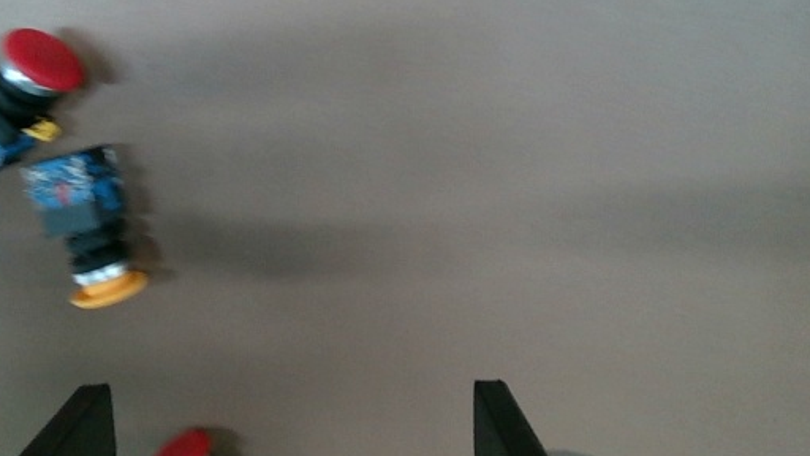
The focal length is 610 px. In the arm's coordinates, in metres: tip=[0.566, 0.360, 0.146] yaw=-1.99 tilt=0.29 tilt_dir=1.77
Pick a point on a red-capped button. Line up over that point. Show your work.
Red-capped button: at (37, 53)
Going straight down, the gripper lands at: (379, 210)
Gap right in the picture ~ -0.162 m
Gap up in the picture ~ 0.077 m
Picture right, in the arm's axes = (cos(yaw), sin(yaw)) = (cos(-1.99), sin(-1.99)) = (-0.407, -0.913)
Picture up, in the arm's axes = (-sin(yaw), cos(yaw)) = (0.913, -0.407)
Move = gap right * picture right + gap up * picture up = -0.162 * (-0.407, -0.913) + 0.077 * (0.913, -0.407) = (0.136, 0.117) m
Target = tip + move = (0.566, 0.360) + (0.136, 0.117) = (0.702, 0.477) m
Distance to move = sqrt(0.136**2 + 0.117**2) = 0.179 m
Already lined up (within 0.02 m)? 0.179 >= 0.02, so no
